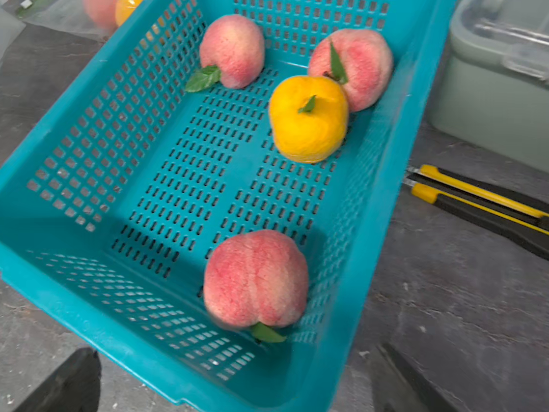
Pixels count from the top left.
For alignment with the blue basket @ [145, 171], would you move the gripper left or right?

Left

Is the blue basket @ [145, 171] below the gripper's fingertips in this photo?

No

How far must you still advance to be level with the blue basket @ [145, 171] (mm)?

About 263 mm

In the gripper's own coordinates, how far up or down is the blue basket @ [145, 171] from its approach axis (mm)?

56 mm down

